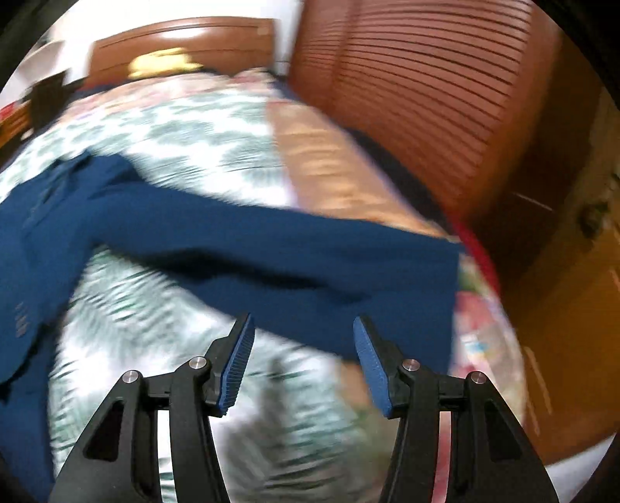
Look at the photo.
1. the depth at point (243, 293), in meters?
I'd say 0.198 m.
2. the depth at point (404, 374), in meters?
I'd say 0.069 m.
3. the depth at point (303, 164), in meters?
I'd say 0.356 m.
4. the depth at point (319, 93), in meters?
I'd say 0.838 m.
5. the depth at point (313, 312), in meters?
I'd say 0.181 m.
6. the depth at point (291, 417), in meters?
I'd say 0.127 m.
